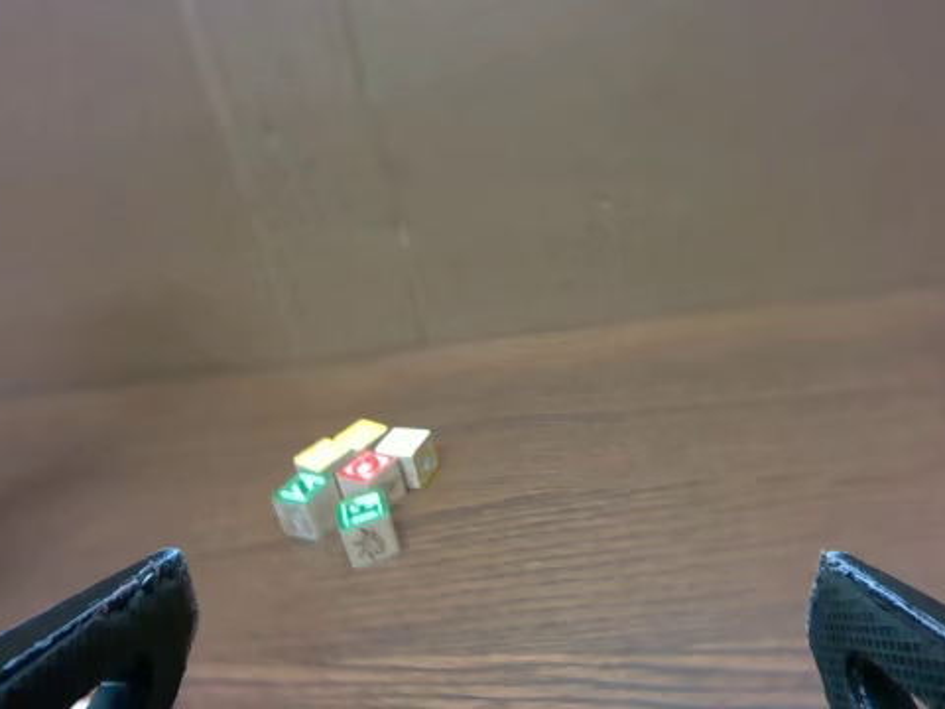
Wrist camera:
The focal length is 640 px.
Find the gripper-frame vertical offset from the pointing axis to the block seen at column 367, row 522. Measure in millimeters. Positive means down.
171

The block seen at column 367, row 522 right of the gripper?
No

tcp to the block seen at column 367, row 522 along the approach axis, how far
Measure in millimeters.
220

